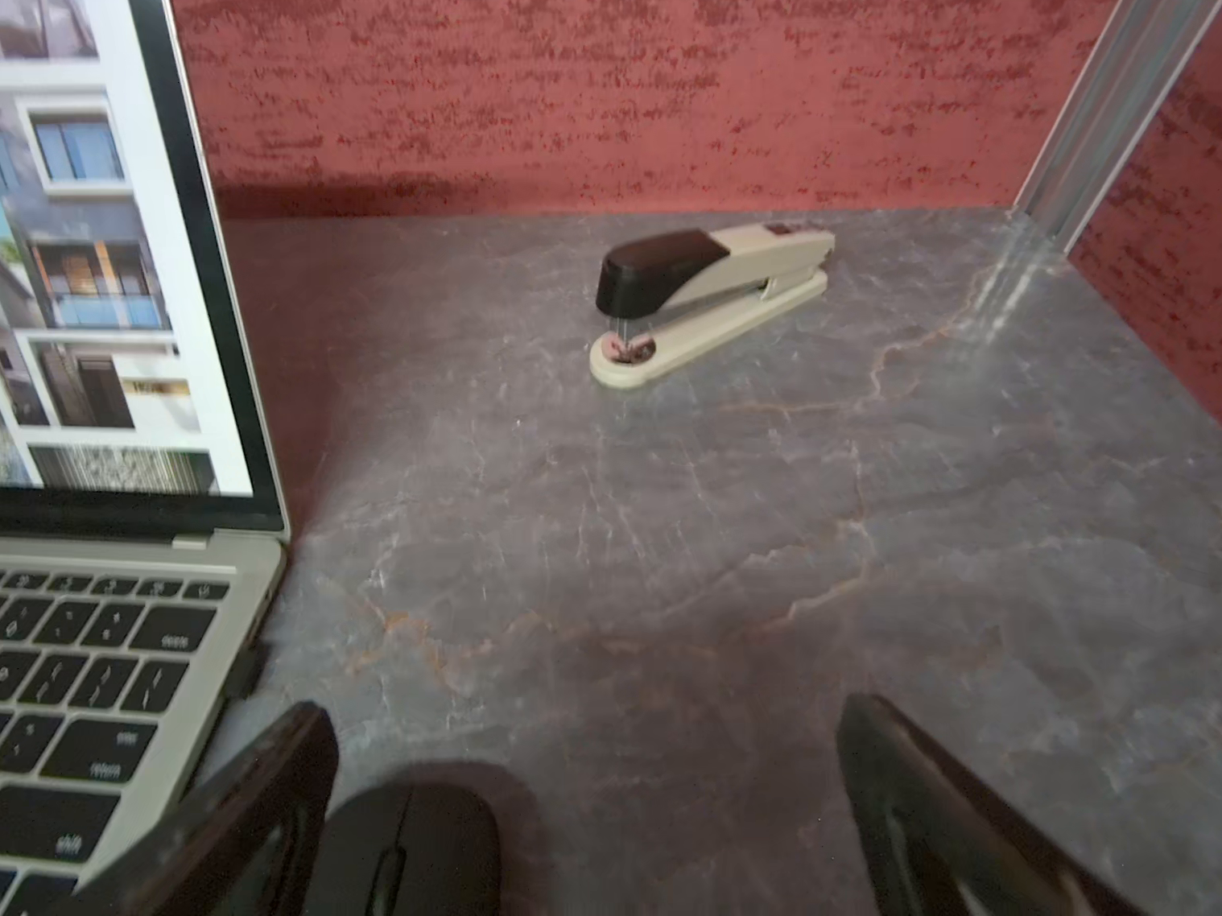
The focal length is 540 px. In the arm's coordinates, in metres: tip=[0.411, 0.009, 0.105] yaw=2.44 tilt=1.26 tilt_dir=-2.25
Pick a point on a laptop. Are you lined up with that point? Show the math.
Laptop: pixel (10, 540)
Where the gripper would land if lowered straight down: (603, 844)
Gap right in the image ≈ -0.248 m
Gap up in the image ≈ 0.095 m
Image right, in the arm's axes = (cos(yaw), sin(yaw)) = (cos(2.44), sin(2.44)) = (-0.764, 0.645)
Image up, in the arm's axes = (-sin(yaw), cos(yaw)) = (-0.645, -0.764)
Move = gap right × image right + gap up × image up = -0.248 × (-0.764, 0.645) + 0.095 × (-0.645, -0.764) = (0.128, -0.233) m
New position = tip + move = (0.411, 0.009) + (0.128, -0.233) = (0.539, -0.224) m
Distance to move = √(0.128² + (-0.233)²) = 0.266 m
Lined up (within 0.02 m)? 0.266 ≥ 0.02, so no
